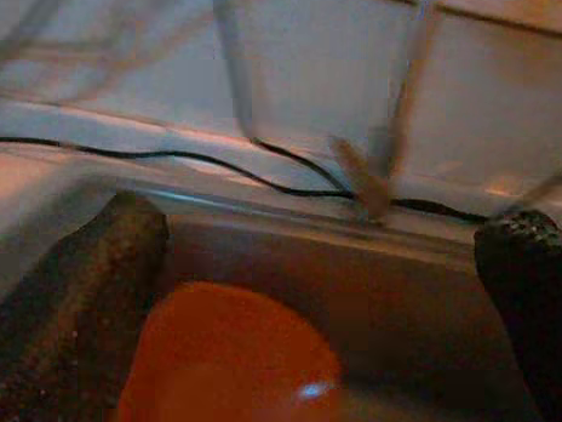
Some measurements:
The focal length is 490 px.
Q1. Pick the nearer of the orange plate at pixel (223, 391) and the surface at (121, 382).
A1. The surface at (121, 382)

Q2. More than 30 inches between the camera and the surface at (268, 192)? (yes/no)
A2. No

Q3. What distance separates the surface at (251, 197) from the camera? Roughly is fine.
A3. 45 centimeters

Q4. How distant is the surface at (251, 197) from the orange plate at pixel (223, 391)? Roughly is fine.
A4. 16 centimeters

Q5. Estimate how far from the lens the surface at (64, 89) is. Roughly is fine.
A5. 46 centimeters

